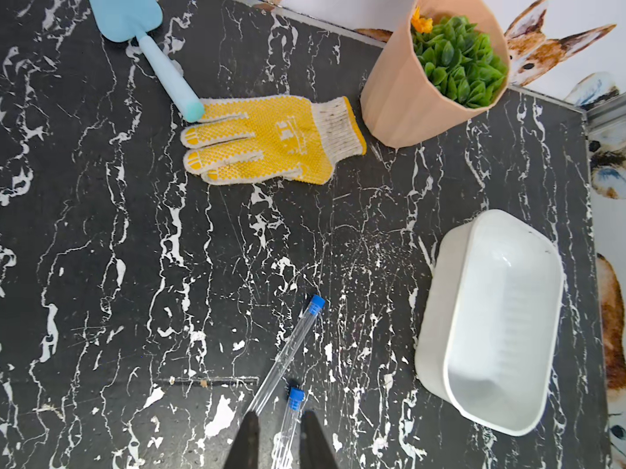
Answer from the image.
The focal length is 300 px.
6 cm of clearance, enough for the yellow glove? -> No
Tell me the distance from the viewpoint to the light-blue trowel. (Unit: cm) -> 32.9 cm
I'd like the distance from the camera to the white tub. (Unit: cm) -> 38.3 cm
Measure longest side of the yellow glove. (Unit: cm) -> 23.3 cm
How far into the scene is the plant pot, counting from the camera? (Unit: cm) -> 33.3 cm
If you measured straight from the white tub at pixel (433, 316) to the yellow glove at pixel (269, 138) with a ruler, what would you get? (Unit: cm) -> 29.7 cm
